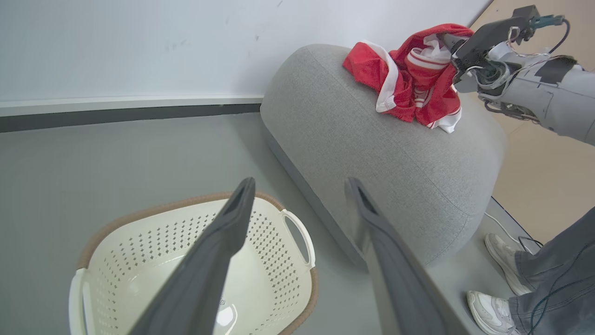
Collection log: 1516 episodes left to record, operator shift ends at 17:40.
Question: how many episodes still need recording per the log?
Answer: There are 1516 episodes left to record.

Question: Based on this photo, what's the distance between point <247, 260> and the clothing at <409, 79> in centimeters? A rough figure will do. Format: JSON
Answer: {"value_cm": 48}

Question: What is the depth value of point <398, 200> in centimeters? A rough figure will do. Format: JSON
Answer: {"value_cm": 41}

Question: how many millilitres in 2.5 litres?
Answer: 2.5 litres is 2500 millilitres.

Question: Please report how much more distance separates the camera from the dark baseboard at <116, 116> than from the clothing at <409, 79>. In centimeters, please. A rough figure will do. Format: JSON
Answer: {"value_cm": 8}

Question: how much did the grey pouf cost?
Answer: can't tell from a photo

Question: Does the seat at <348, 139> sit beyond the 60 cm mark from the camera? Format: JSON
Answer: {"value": false}

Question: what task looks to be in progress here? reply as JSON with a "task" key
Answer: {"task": "handling a red and white cloth item on a grey pouf, possibly to put it in the laundry basket"}

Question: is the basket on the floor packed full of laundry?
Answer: no, not full

